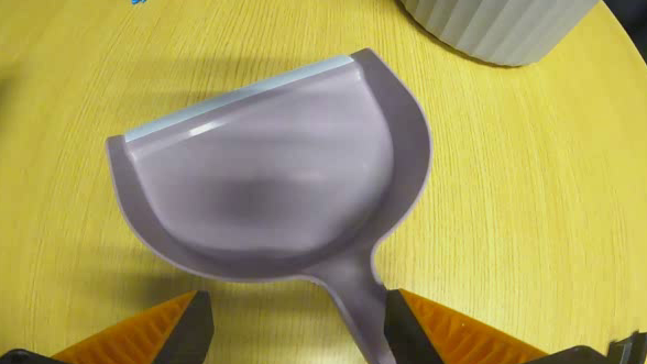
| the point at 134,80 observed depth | 9.9 inches |
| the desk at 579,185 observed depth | 9.6 inches |
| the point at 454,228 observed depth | 8.9 inches |
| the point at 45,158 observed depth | 8.7 inches |
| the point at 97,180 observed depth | 8.6 inches |
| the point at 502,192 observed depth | 9.3 inches |
